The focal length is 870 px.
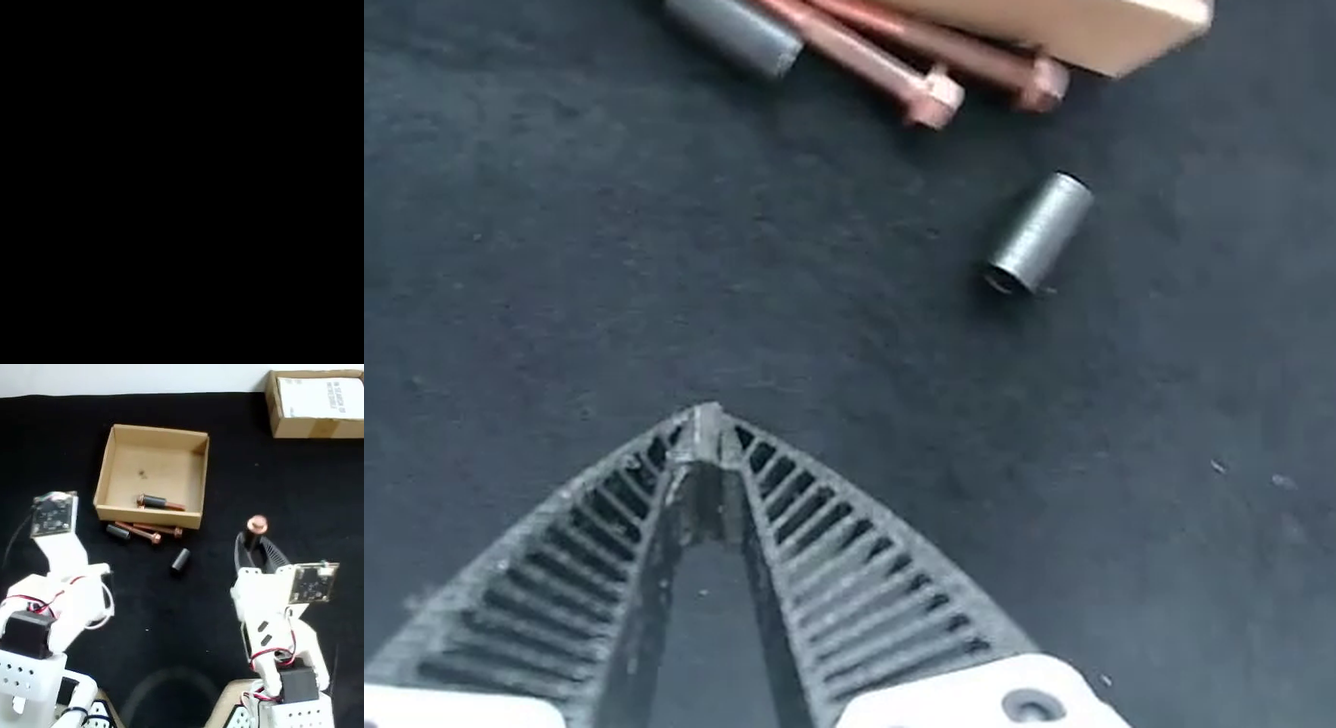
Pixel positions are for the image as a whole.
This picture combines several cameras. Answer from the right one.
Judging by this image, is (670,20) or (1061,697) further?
(670,20)

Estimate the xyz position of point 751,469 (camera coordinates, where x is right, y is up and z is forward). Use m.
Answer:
(-0.013, -0.014, 0.118)

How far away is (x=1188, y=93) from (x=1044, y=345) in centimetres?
9.3

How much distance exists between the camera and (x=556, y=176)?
0.209 meters

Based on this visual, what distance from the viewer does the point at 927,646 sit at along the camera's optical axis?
0.289 feet

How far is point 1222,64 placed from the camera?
0.896 feet

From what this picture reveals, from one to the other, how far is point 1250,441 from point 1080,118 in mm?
107

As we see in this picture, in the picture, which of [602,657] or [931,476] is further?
[931,476]

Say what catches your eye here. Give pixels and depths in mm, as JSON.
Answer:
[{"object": "loose sleeve", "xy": [1038, 232], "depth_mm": 243}]

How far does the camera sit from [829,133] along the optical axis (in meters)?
0.233

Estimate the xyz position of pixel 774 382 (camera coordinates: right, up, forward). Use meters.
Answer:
(-0.020, -0.005, 0.224)

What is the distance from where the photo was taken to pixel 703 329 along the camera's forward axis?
219 millimetres

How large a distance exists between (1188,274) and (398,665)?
0.239m

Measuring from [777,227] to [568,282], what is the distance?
0.055m

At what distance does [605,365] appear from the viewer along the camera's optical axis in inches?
8.31

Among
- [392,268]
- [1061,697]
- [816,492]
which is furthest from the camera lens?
[392,268]

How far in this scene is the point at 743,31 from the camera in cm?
22.2

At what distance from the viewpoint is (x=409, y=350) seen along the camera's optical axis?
7.74 inches
